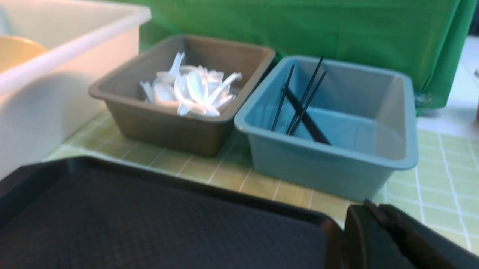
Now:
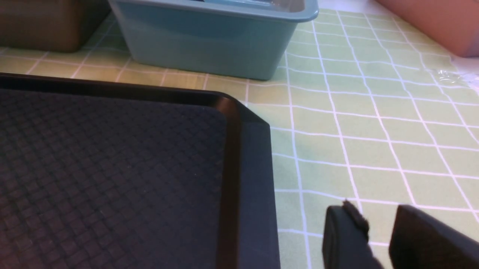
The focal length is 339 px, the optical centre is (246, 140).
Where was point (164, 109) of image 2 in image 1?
[276, 221]
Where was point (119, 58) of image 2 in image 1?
[243, 166]
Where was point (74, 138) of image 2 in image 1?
[209, 238]
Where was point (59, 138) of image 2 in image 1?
[199, 235]
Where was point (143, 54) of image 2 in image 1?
[263, 168]
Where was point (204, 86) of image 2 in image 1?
[309, 203]
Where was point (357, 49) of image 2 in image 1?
[456, 180]
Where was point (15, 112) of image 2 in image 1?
[170, 208]
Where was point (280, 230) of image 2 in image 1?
out of view
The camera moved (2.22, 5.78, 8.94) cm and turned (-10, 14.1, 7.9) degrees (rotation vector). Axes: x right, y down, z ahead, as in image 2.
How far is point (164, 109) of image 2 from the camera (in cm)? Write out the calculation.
In image 1: (276, 221)
Lens distortion: small
Corrected for the turn = (276, 221) rotated by (10, -14.1, -7.9) degrees = (199, 161)
Parallax in y = 161 - 109 = 52 px
Pixels from centre = 161 - 140 = 21 px
Depth = (focal length · move down - pixels from centre · move ahead) / parallax = (339 · 5.78 - 21 · 8.94) / 52 = (1959.42 - 187.74) / 52 = 1771.68 / 52 = 34.1 cm
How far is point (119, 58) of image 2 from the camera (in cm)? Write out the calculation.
In image 1: (243, 166)
Lens distortion: small
Corrected for the turn = (243, 166) rotated by (10, -14.1, -7.9) degrees = (157, 113)
Parallax in y = 113 - 58 = 55 px
Pixels from centre = 113 - 140 = -27 px
Depth = (focal length · move down - pixels from centre · move ahead) / parallax = (339 · 5.78 - (-27) · 8.94) / 55 = (1959.42 - (-241.38)) / 55 = 2200.8 / 55 = 40.0 cm
